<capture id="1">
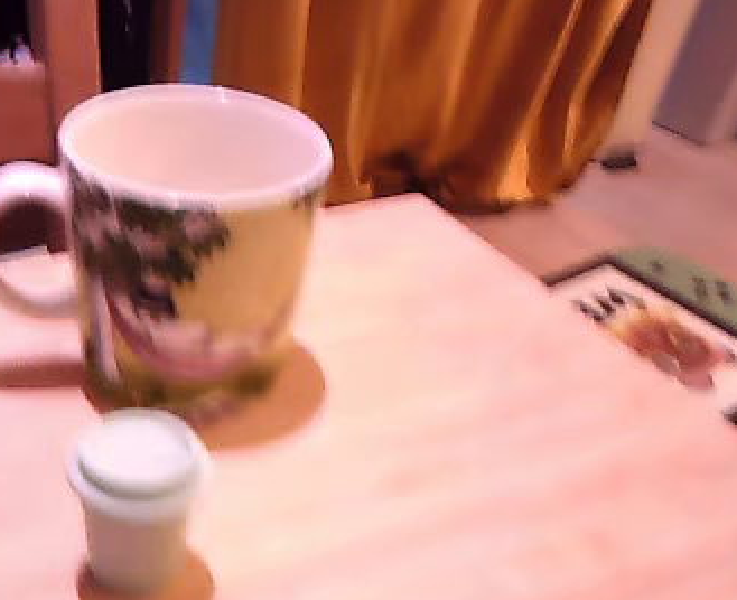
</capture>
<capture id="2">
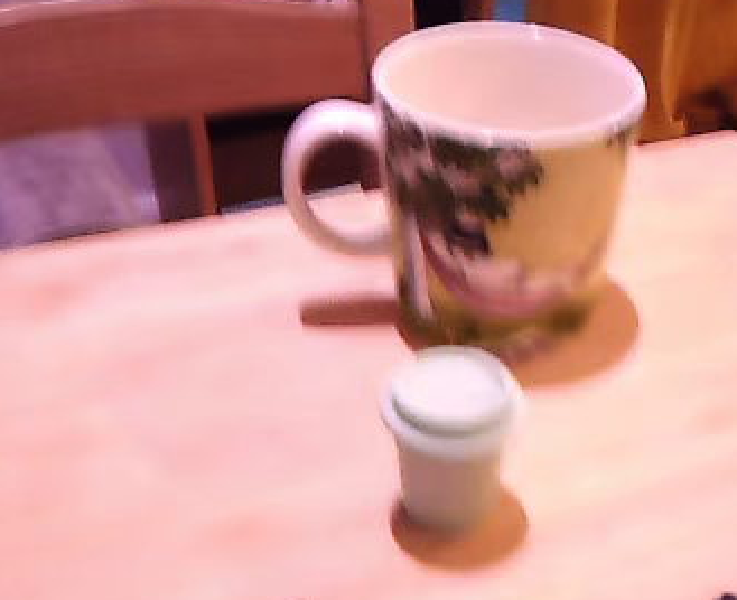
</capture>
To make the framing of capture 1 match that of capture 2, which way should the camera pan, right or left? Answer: left
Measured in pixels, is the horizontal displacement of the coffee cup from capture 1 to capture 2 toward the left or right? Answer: right
